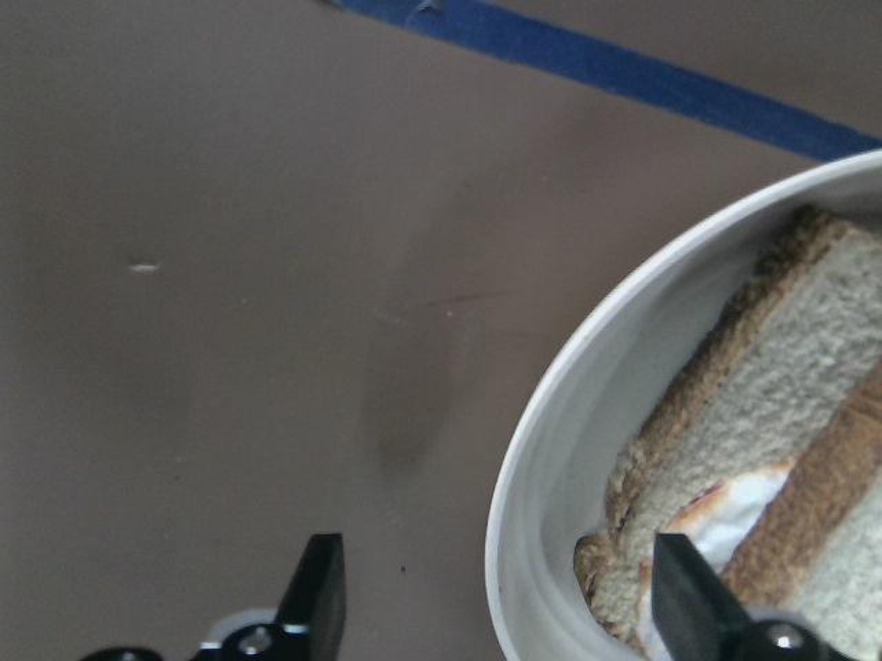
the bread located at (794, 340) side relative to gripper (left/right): Right
